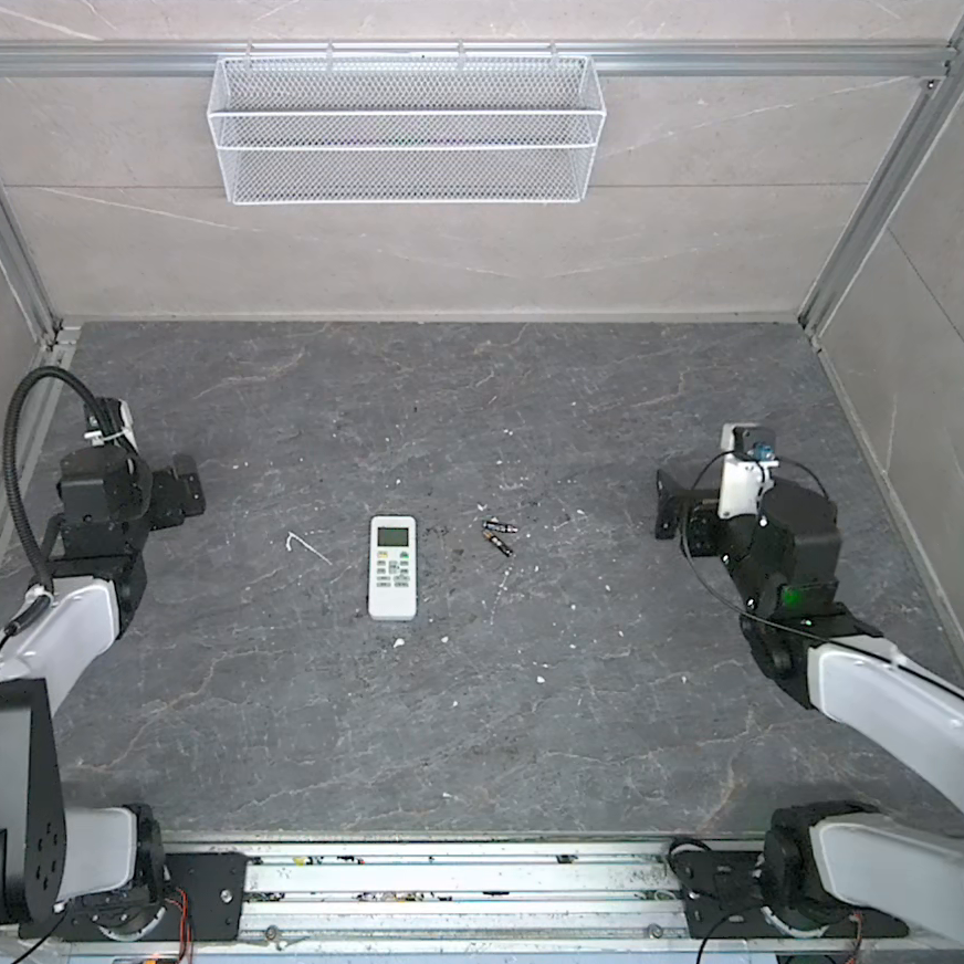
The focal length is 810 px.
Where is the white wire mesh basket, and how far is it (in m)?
(337, 144), 0.896 m
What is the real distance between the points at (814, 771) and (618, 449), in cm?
42.5
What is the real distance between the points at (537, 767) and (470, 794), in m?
0.076
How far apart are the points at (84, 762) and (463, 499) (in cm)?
51.7
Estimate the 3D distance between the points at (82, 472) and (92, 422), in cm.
9.0
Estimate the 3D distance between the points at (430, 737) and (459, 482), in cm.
32.2
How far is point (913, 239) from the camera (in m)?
1.055
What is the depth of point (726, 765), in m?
0.829
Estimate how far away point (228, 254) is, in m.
1.163
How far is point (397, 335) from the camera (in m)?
1.217
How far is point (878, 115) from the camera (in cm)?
100.9
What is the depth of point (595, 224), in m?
1.133
